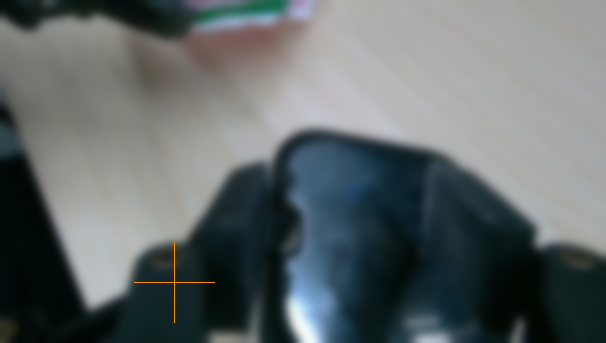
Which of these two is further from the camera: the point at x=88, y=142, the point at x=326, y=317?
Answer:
point at x=88, y=142
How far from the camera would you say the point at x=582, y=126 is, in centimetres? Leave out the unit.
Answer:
27.1
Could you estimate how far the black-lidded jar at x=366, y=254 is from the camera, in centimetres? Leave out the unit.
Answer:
10.6
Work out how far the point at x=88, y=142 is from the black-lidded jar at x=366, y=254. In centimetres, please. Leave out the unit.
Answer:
21.0
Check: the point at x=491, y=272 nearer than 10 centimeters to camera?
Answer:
yes
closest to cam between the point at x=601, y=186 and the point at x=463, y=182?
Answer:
point at x=463, y=182
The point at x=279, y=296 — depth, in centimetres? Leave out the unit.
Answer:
9.6
